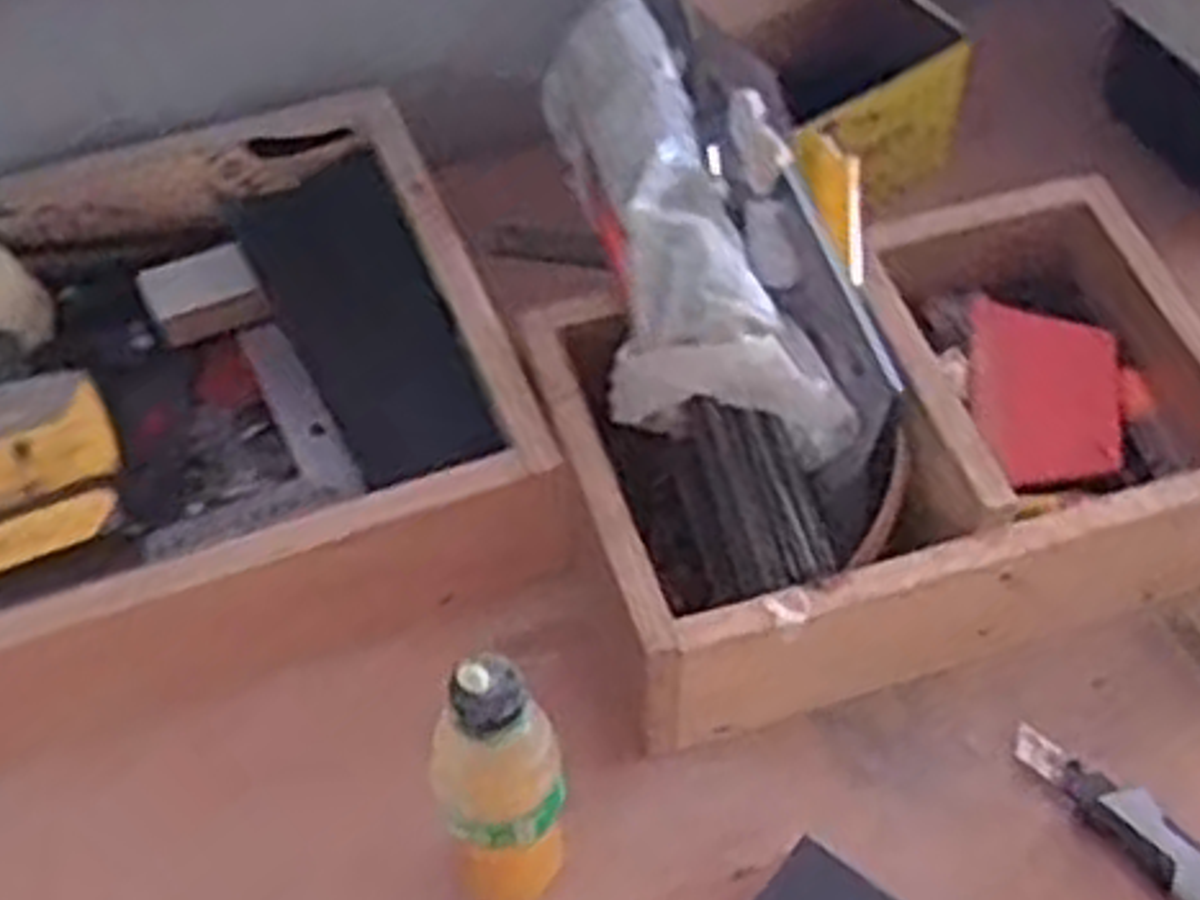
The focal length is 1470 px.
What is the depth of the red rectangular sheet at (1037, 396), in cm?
80.2
